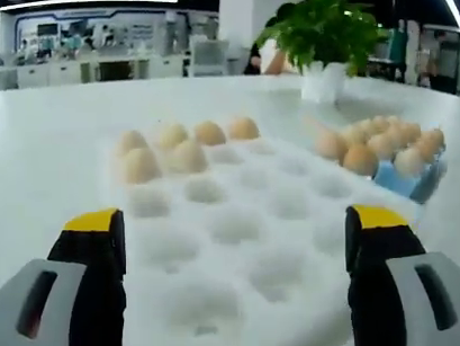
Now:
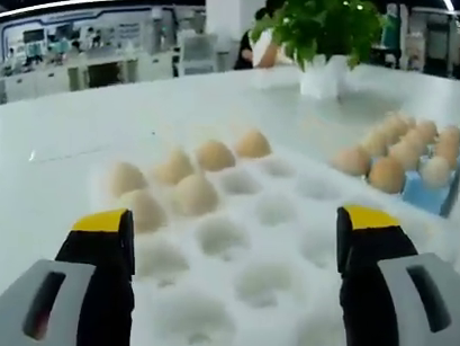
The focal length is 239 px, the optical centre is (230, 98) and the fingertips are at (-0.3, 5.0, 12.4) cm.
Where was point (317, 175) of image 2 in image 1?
[295, 156]
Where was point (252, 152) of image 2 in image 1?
[243, 135]
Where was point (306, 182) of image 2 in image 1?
[285, 161]
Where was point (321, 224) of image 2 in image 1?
[290, 192]
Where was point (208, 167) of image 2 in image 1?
[203, 142]
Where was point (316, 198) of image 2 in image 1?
[290, 173]
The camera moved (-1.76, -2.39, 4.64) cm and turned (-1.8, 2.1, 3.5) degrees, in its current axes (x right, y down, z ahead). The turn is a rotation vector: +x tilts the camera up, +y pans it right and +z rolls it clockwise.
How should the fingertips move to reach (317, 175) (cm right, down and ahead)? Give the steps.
In image 1: (295, 156)
Lens distortion: too large to triangulate
Depth by eye ~ 22.9 cm
Right of the camera ~ 9.1 cm
Down from the camera ~ 8.0 cm
From the fingertips = (right, down, depth) - fingertips = (9.1, 8.0, 22.9) - (-0.3, 5.0, 12.4) = (9.4, 3.0, 10.5) cm
Is that point where the fingertips would close? no
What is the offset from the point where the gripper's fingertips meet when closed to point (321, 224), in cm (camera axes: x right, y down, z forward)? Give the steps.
In image 1: (290, 192)
Lens distortion: too large to triangulate
Depth by eye ~ 15.9 cm
Right of the camera ~ 7.1 cm
Down from the camera ~ 9.9 cm
From the fingertips = (right, down, depth) - fingertips = (7.1, 9.9, 15.9) - (-0.3, 5.0, 12.4) = (7.4, 4.9, 3.5) cm
Is that point where the fingertips would close? no
